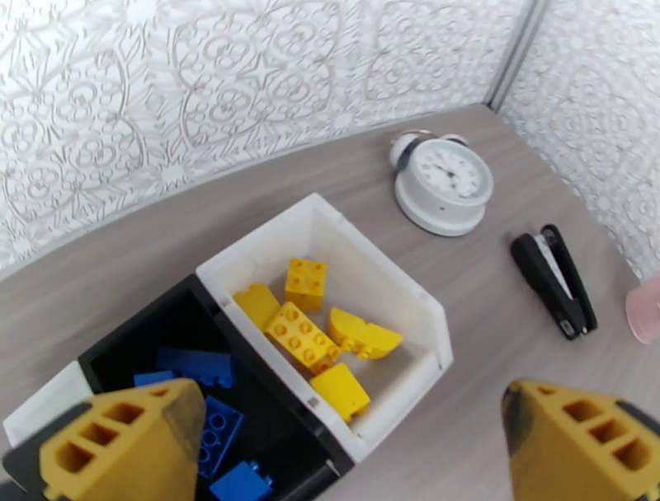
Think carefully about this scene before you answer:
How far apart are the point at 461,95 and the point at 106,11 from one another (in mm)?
584

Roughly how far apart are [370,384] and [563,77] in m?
0.599

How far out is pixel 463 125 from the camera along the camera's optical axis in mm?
530

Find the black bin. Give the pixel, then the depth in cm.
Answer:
(124, 353), 20.2 cm

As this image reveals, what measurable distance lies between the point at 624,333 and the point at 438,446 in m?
0.330

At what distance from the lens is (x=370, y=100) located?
18.54 inches

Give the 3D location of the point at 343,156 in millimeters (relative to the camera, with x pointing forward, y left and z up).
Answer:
(436, 3, 107)

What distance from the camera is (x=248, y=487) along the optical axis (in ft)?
0.617

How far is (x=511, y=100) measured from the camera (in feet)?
1.967

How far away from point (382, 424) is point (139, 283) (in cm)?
26.3

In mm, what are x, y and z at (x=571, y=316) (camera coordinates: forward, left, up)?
(319, -255, -87)

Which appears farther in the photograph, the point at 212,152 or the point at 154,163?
the point at 212,152

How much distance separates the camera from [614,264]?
416 mm

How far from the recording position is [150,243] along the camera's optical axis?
0.324 m

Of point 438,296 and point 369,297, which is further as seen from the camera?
point 438,296

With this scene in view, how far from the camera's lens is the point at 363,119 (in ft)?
1.626

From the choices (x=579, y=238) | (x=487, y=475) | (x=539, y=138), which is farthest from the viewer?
(x=539, y=138)

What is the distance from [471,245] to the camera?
38.6cm
